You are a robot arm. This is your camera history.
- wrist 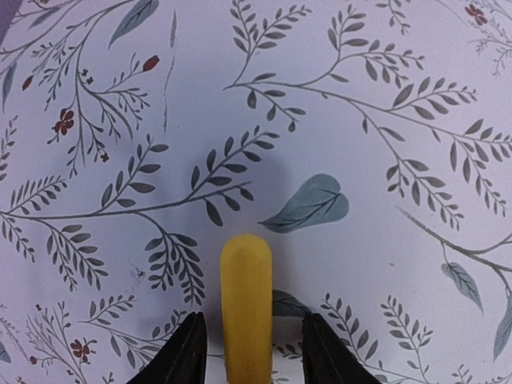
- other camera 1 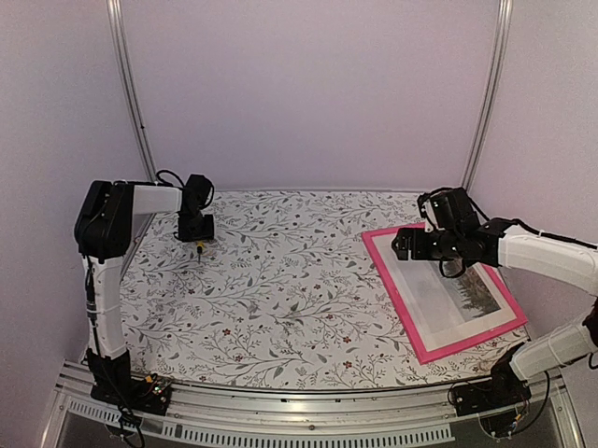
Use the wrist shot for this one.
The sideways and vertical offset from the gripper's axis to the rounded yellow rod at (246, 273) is 0.3 centimeters to the left and 2.5 centimeters up.
